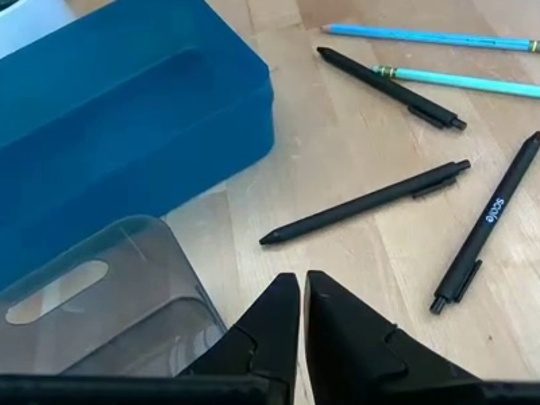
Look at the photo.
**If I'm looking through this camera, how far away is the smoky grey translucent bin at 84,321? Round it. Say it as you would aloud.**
twenty-five centimetres

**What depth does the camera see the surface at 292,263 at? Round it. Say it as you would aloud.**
twenty-eight centimetres

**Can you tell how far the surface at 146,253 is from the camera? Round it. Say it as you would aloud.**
twenty-four centimetres

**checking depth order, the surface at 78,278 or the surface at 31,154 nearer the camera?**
the surface at 78,278

